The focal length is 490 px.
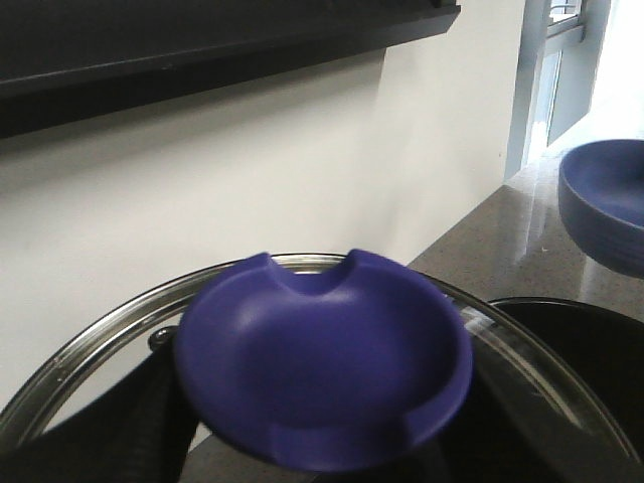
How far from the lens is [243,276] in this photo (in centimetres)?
11.4

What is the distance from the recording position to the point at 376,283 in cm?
11.6

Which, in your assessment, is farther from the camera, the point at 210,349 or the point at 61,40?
the point at 61,40

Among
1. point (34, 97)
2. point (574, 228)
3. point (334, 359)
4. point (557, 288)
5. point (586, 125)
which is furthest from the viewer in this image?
point (586, 125)

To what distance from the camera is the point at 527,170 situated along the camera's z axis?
0.940 meters

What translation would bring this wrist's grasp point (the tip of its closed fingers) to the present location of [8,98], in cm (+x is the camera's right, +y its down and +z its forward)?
(-12.1, -8.1, 7.8)

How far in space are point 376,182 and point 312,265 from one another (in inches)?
14.79

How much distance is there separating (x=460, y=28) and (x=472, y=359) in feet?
1.944

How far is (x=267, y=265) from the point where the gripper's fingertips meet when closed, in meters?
0.026

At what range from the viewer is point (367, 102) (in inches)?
19.77

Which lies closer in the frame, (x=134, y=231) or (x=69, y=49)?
(x=69, y=49)

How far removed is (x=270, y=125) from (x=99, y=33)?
185 mm

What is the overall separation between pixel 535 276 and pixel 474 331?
1.636 feet

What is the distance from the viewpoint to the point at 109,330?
0.170 meters

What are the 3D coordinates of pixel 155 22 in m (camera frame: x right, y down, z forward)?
(-0.084, -0.100, 0.251)

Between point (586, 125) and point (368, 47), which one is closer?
point (368, 47)

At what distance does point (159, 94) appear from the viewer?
0.823 ft

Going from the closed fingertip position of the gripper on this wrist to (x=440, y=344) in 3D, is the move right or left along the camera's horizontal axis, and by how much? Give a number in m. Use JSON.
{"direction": "right", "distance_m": 0.025}

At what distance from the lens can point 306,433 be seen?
81 millimetres

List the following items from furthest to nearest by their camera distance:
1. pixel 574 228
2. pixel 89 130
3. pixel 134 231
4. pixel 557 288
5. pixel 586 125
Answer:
pixel 586 125, pixel 557 288, pixel 574 228, pixel 134 231, pixel 89 130

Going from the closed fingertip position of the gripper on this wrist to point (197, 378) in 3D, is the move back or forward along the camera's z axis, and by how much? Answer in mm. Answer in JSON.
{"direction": "back", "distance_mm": 25}

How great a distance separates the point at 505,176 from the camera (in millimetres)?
890

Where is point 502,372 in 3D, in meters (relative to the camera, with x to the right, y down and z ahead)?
(0.035, 0.030, 0.098)

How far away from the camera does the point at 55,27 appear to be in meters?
0.218

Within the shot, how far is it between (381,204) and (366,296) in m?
0.468

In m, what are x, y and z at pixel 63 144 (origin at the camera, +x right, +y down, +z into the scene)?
(-0.145, -0.043, 0.280)

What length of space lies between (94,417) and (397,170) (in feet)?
1.759
